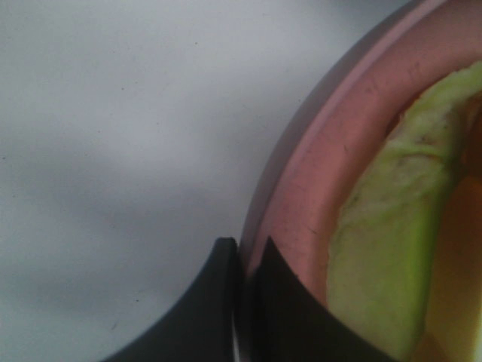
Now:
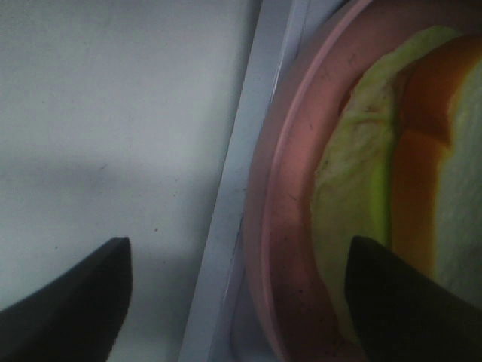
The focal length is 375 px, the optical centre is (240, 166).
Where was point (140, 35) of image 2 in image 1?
out of view
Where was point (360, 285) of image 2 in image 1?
on the gripper
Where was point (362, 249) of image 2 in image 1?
on the gripper
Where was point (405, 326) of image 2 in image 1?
on the gripper
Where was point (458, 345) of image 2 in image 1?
on the gripper
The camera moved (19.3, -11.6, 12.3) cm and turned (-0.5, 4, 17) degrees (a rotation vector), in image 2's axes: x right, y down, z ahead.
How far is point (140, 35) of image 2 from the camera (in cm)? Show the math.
In image 1: out of view, so can't triangulate
Depth by eye ≈ 17.8 cm
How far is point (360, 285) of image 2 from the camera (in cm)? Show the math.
In image 1: it moves with the camera, so can't triangulate
Depth by eye ≈ 11.1 cm
